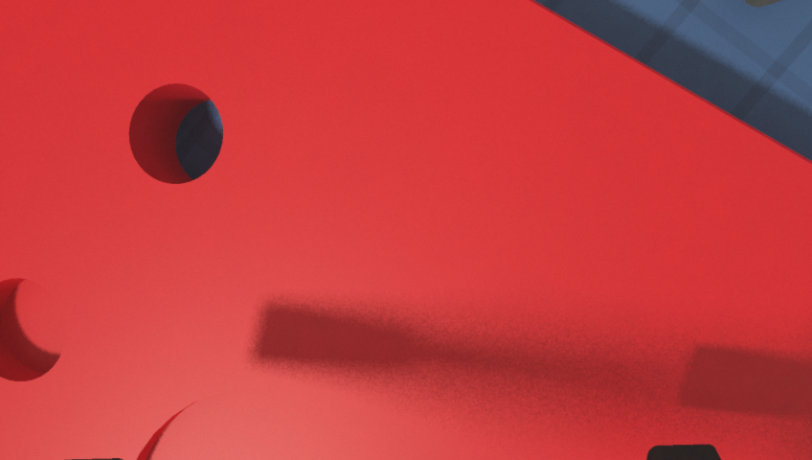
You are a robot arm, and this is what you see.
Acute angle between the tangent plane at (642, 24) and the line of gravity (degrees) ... 90°
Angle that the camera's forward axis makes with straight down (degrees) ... 9°
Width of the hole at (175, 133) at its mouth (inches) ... 0.7in
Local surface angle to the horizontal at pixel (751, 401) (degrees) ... 0°
